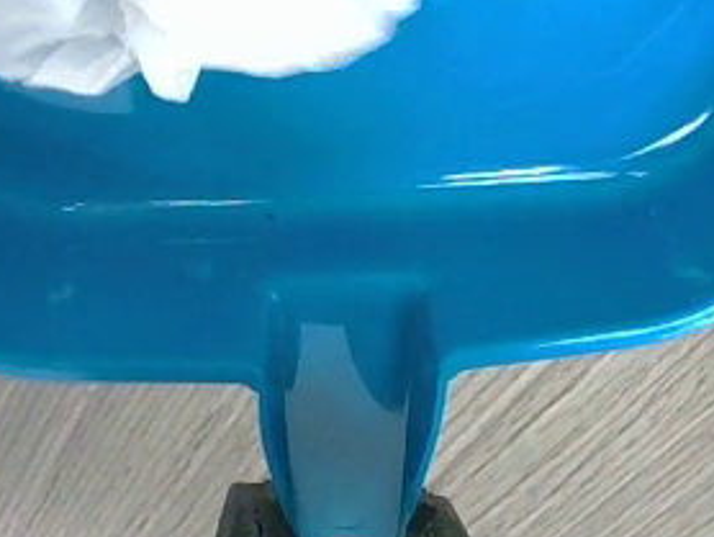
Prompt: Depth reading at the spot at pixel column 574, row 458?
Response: 189 mm

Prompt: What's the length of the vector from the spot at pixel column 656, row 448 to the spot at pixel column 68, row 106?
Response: 124 mm

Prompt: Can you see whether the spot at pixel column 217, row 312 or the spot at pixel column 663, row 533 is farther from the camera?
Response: The spot at pixel column 663, row 533

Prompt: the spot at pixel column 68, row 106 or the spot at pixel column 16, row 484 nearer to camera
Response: The spot at pixel column 68, row 106

